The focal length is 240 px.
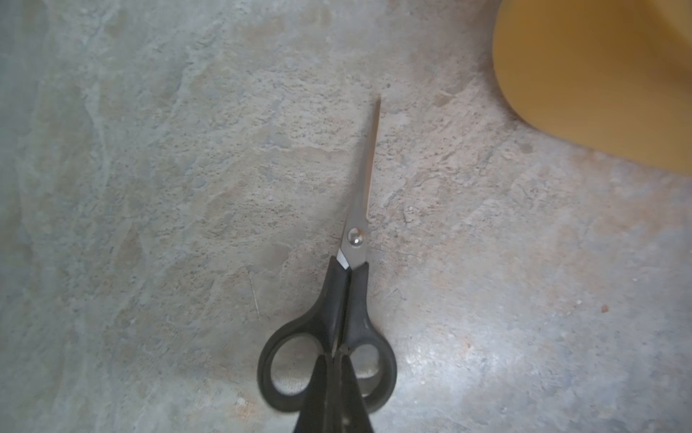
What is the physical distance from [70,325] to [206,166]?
0.10 m

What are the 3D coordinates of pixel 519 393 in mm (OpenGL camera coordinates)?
(84, -75, -113)

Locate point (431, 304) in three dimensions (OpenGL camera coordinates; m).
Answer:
(0.043, -0.037, -0.115)

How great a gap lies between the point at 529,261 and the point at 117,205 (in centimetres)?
20.2

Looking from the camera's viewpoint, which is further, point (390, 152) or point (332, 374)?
point (390, 152)

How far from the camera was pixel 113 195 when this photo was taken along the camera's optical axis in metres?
0.12

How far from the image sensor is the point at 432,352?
115mm

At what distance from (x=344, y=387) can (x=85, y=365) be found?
0.470 feet

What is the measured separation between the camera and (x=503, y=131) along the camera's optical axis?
11.3 centimetres

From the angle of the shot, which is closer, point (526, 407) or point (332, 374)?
point (332, 374)

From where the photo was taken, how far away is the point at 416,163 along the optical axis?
0.378 feet

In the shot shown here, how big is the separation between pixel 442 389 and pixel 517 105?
0.411 feet

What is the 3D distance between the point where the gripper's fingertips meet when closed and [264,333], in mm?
44

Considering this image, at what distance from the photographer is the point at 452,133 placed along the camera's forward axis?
0.11 metres

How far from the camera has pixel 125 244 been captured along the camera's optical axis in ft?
0.40

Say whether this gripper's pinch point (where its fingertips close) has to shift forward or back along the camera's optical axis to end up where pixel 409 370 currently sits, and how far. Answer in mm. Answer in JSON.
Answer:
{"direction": "forward", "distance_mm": 21}

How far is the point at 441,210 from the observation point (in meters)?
0.12

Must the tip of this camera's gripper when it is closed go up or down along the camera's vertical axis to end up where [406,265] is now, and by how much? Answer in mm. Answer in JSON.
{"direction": "up", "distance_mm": 31}

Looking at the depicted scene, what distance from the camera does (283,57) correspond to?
0.385 feet

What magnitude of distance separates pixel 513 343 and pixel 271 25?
0.600 feet

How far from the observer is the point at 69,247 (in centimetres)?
12.3

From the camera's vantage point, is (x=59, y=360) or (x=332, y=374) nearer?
(x=332, y=374)

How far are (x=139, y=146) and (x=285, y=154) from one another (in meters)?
0.07

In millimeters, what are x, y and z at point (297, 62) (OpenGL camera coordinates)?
(-21, 72, -117)

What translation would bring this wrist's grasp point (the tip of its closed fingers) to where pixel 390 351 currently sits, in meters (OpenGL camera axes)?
(0.024, -0.006, -0.018)
